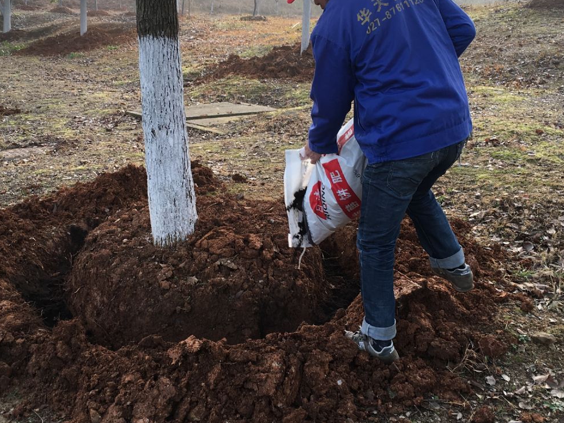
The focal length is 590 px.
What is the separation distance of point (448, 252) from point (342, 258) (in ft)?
3.11

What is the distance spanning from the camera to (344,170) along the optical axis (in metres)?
2.77

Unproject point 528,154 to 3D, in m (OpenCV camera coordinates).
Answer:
(2.66, -0.62, 6.34)

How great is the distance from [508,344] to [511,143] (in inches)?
164

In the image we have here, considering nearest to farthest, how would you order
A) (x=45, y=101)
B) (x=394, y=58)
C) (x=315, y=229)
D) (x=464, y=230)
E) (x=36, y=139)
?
(x=394, y=58) < (x=315, y=229) < (x=464, y=230) < (x=36, y=139) < (x=45, y=101)

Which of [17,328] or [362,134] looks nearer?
[362,134]

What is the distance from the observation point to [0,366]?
3096 millimetres

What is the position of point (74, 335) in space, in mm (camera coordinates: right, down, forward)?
(-1130, 670, 3226)

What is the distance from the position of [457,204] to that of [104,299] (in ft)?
10.4

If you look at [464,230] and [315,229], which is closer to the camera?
[315,229]

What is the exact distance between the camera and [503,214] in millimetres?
4854

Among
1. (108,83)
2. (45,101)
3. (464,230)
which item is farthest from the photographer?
(108,83)

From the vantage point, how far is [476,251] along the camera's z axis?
13.7ft

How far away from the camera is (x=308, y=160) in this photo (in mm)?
2931

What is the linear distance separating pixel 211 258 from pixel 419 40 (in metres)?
1.74

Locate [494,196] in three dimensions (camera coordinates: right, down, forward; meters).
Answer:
(1.88, -0.14, 5.20)

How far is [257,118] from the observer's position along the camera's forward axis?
979 cm

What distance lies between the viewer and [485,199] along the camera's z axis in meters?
5.17

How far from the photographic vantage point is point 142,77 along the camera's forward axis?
3.53m

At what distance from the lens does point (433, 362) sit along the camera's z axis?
3.00 meters

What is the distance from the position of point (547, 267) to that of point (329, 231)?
1.91 m

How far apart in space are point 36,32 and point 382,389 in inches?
1061
